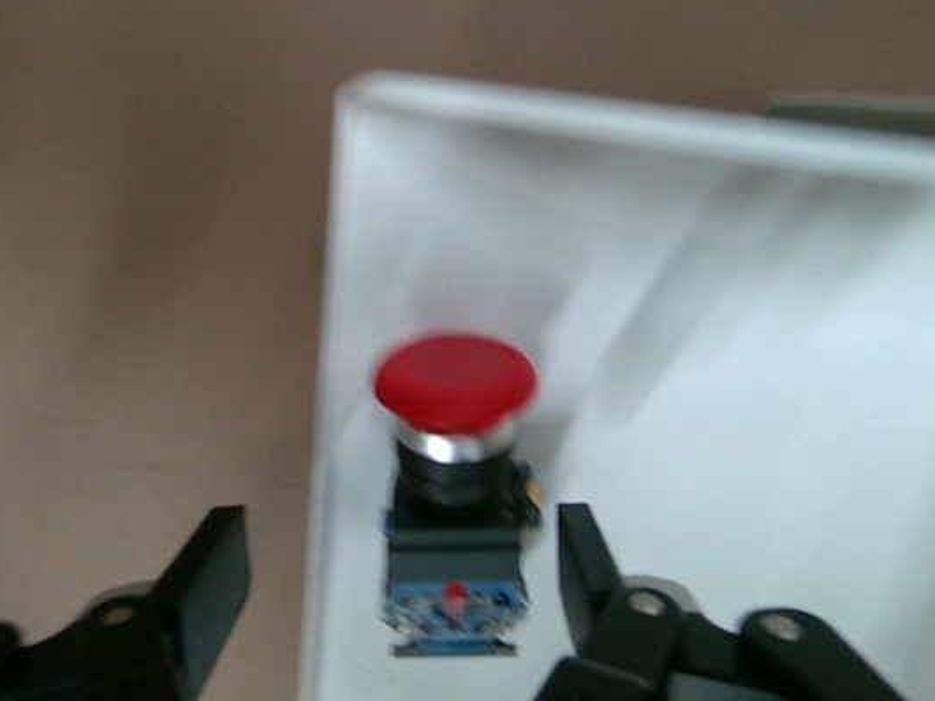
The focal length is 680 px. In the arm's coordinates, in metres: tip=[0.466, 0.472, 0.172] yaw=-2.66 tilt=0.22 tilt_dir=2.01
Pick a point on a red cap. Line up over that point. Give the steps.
Red cap: at (448, 383)
Spot straight below the gripper: (411, 410)
Offset right in the picture ≈ 0.011 m
Offset up in the picture ≈ 0.007 m
Picture right, in the arm's axes = (cos(yaw), sin(yaw)) = (cos(-2.66), sin(-2.66)) = (-0.886, -0.463)
Picture up, in the arm's axes = (-sin(yaw), cos(yaw)) = (0.463, -0.886)
Move = offset right × picture right + offset up × picture up = 0.011 × (-0.886, -0.463) + 0.007 × (0.463, -0.886) = (-0.007, -0.011) m
Goal = tip + move = (0.466, 0.472) + (-0.007, -0.011) = (0.459, 0.461) m
Length of the move = √((-0.007)² + (-0.011)²) = 0.013 m
Lined up before moving (within 0.02 m)? 0.013 < 0.02, so yes
